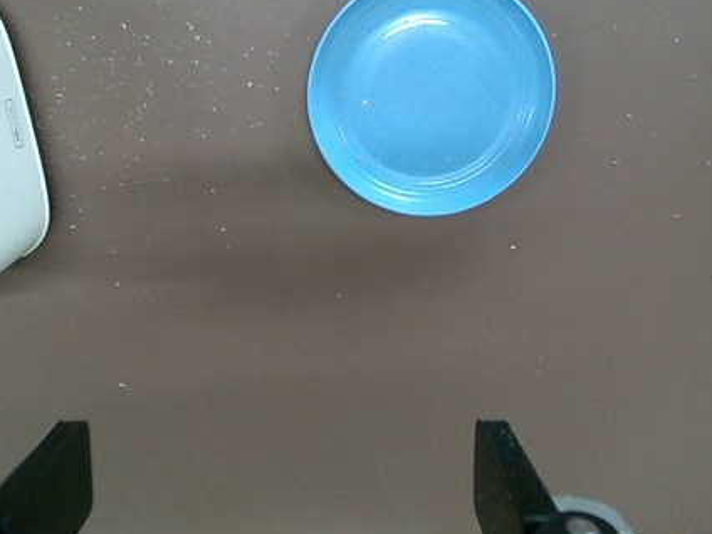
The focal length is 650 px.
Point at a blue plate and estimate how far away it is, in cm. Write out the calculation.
Location: (430, 73)
Opposite edges: (308, 91), (554, 91)
Apparent span = 554 - 308 = 246 px
Actual span ≈ 19.7 cm
Depth = focal length * actual span / apparent span = 650 * 19.7 / 246 = 52.1 cm
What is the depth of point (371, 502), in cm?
63.9
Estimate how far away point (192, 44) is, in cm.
52.8
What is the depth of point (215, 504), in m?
0.638
